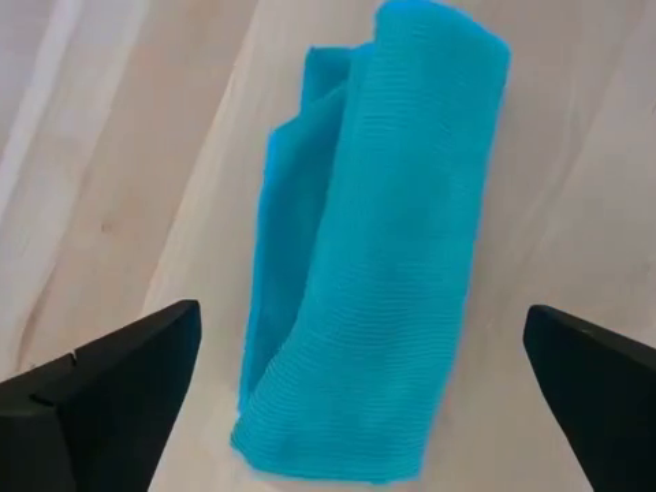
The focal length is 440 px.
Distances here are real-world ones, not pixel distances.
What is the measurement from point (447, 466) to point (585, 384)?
0.103 metres

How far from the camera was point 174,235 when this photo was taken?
0.189 m

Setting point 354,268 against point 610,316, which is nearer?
point 354,268

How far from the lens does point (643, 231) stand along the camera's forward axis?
0.519 feet

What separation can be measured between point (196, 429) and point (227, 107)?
138 mm

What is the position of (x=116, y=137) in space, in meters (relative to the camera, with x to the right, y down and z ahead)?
(-0.093, -0.048, 0.194)

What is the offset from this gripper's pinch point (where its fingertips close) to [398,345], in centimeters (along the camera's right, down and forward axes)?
(1.3, 1.1, 3.1)

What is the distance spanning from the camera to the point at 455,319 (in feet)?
0.485

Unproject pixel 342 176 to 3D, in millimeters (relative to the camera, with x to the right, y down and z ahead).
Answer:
(4, -21, 138)

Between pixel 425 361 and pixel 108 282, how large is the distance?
0.140 metres

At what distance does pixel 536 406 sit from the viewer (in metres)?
0.164

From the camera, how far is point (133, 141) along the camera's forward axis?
193mm

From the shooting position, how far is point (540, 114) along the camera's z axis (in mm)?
164

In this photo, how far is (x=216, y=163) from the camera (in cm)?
18.6

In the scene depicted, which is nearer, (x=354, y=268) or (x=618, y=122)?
(x=354, y=268)

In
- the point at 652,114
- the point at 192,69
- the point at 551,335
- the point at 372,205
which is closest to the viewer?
the point at 551,335

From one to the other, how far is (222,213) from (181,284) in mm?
36

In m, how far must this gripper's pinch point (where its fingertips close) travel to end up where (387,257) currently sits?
0.032

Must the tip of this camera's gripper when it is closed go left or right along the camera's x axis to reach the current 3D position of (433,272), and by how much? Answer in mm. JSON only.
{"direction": "right", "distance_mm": 25}

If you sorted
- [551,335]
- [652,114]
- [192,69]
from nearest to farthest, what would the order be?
1. [551,335]
2. [652,114]
3. [192,69]

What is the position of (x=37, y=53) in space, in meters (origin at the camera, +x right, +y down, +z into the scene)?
(-0.134, -0.088, 0.201)

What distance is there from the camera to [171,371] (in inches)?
3.48

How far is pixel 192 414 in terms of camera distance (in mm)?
188

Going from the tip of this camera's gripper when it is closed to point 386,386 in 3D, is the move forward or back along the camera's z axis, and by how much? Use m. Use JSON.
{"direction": "forward", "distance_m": 0.032}

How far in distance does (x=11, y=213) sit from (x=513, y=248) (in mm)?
221

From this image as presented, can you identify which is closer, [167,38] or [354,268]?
[354,268]
